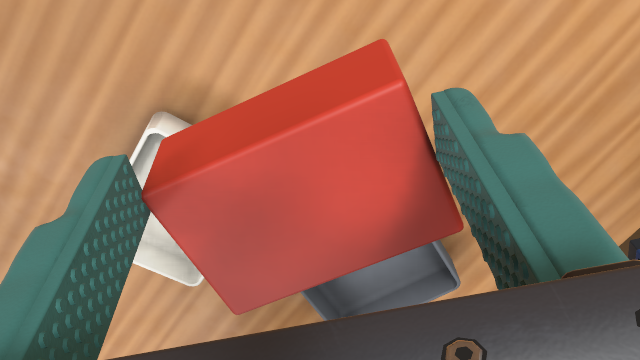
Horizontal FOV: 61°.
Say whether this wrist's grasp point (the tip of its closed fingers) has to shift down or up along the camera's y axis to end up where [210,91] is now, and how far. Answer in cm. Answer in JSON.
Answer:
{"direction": "up", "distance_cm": 6.8}

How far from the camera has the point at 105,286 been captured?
123mm

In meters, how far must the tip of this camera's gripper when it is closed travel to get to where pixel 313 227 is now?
0.02

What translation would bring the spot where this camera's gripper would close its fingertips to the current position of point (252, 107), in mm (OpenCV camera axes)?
(-11, -15, 14)

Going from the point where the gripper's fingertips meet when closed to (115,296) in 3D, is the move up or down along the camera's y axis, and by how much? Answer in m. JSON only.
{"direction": "down", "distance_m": 0.034}

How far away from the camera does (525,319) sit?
61 millimetres

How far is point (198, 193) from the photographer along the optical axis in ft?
0.50

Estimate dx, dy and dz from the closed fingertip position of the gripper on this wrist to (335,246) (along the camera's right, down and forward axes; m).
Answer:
(0.015, 0.027, 0.014)

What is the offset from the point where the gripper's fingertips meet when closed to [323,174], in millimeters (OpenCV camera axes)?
(11, 6, -1)

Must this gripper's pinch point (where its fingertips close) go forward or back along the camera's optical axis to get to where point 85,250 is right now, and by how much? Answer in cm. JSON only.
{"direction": "back", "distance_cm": 3.5}

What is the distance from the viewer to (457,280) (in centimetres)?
53.9

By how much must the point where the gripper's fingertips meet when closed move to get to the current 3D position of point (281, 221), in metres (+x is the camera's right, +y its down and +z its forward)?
(-0.001, 0.019, 0.007)

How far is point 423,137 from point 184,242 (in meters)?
0.08

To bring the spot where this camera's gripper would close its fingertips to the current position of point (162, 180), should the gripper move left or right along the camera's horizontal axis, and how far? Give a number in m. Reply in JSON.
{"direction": "left", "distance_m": 0.034}

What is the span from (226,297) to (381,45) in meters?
0.09

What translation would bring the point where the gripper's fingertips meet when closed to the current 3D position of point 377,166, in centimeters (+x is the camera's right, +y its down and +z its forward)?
(2.6, 0.3, -0.1)

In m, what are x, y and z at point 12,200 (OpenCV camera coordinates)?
(-0.286, 0.019, 0.510)

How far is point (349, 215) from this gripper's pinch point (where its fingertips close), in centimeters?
2.7

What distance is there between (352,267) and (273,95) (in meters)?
0.06

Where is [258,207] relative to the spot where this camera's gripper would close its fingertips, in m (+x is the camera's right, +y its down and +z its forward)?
(-0.008, 0.015, 0.004)
